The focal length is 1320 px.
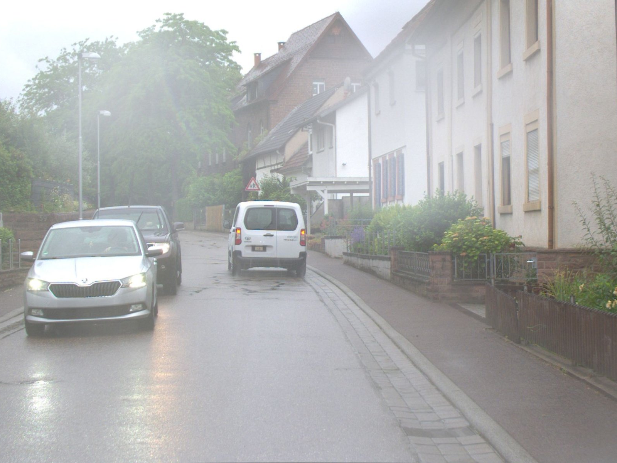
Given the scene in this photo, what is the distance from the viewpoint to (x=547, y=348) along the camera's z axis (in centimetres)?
1420

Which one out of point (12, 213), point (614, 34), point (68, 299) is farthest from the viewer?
point (12, 213)

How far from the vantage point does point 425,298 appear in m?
22.3

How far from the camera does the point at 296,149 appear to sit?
250 feet

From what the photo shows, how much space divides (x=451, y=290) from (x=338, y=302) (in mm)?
2153

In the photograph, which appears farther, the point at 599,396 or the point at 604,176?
the point at 604,176

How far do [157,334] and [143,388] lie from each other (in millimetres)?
5310

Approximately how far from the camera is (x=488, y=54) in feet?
97.3

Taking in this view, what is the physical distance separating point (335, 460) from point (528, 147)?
668 inches

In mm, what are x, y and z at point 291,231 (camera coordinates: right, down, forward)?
(-393, -7, 30727)

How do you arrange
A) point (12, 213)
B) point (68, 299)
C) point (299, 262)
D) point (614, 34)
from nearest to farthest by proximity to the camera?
1. point (68, 299)
2. point (614, 34)
3. point (299, 262)
4. point (12, 213)

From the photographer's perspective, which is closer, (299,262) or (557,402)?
(557,402)

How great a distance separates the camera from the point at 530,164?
24285mm

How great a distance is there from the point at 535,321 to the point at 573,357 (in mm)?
1824

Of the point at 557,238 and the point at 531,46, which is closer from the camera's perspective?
the point at 557,238

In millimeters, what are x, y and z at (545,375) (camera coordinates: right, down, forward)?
(2140, 1295, 11958)

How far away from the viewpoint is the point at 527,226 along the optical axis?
24.6 metres

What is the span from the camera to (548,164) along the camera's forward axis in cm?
2284

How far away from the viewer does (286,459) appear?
26.9 ft

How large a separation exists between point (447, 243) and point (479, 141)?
557 cm

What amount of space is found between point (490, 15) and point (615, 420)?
67.6ft

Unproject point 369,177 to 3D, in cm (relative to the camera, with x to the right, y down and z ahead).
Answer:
(242, -212, 5249)

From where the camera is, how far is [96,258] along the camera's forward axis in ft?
57.0
